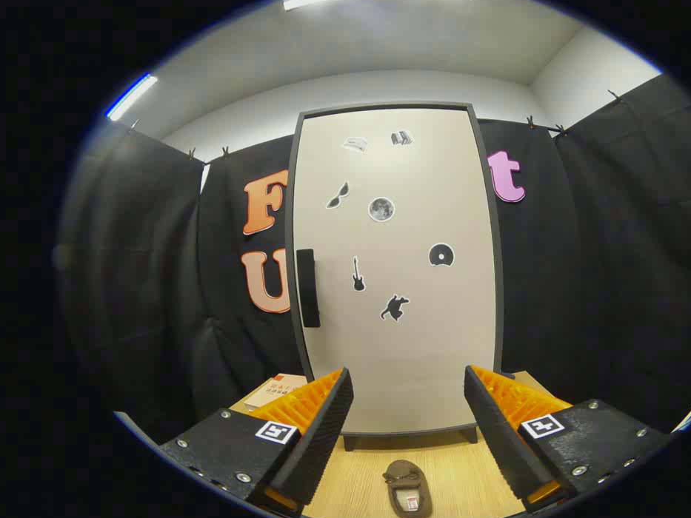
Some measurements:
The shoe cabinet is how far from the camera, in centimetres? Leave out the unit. 39.5
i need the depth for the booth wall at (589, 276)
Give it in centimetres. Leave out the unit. 65.1
